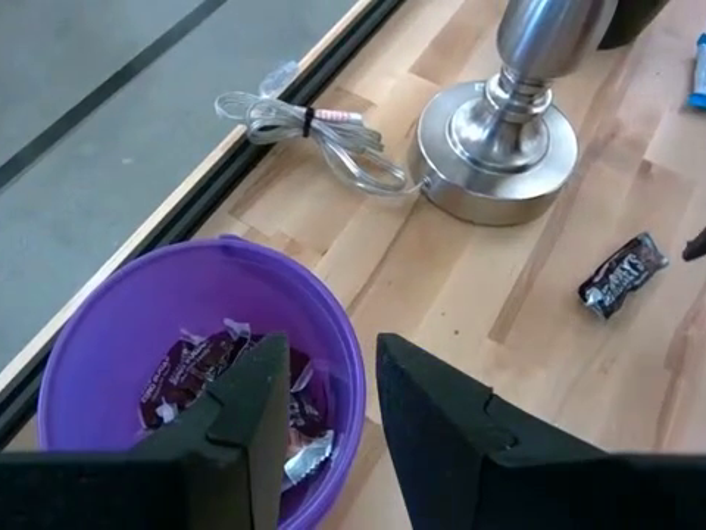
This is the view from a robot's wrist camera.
Give your best guess for how wide the dark candy bar at (628, 270) is. -> 2.8 centimeters
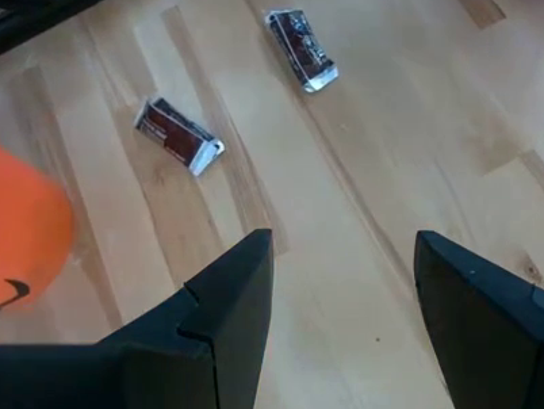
Give your best guess for how wide the dark brown candy bar at (313, 68) is. -> 2.6 centimeters
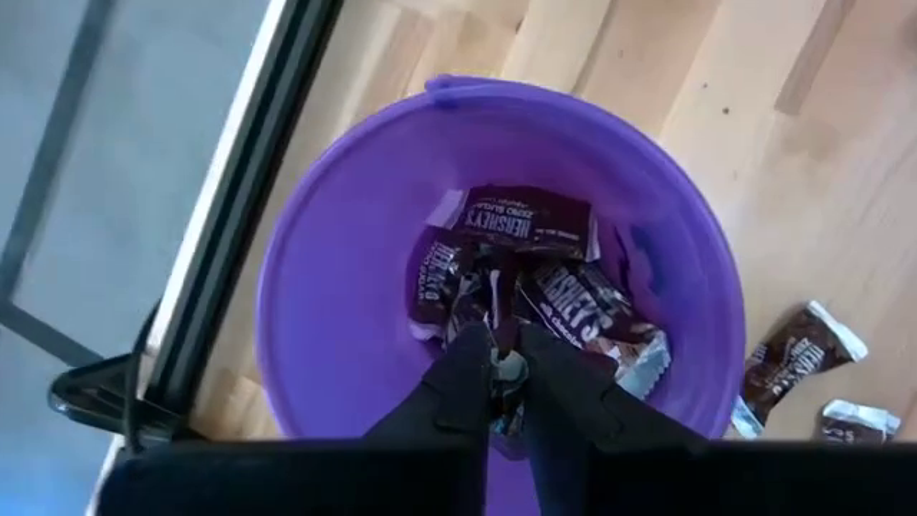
Give your best guess for how wide the dark brown candy at (523, 220) is. -> 2.9 centimeters
